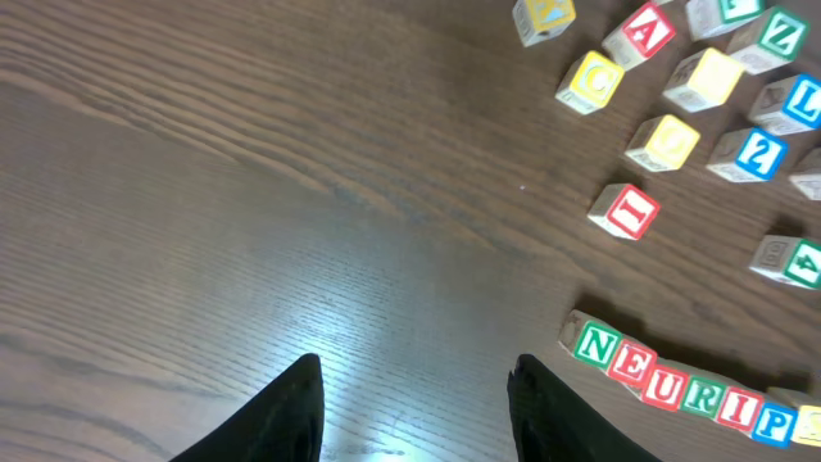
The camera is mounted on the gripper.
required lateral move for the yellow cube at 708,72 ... right
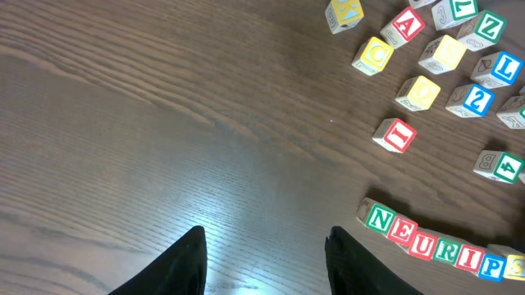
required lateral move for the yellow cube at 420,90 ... right
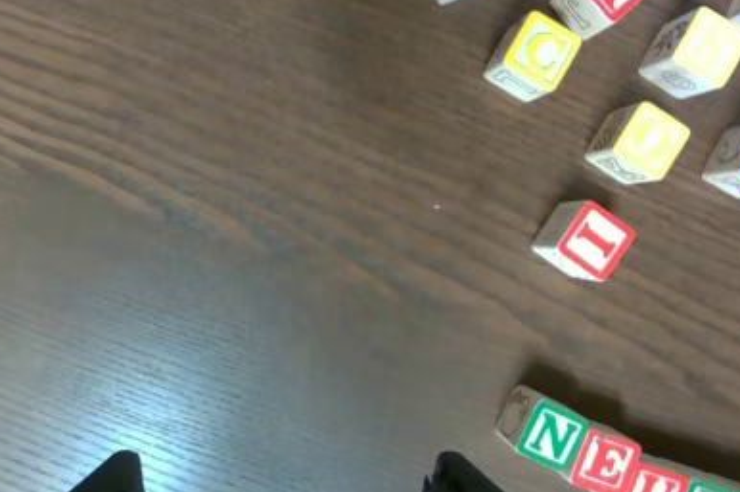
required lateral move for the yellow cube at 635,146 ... right
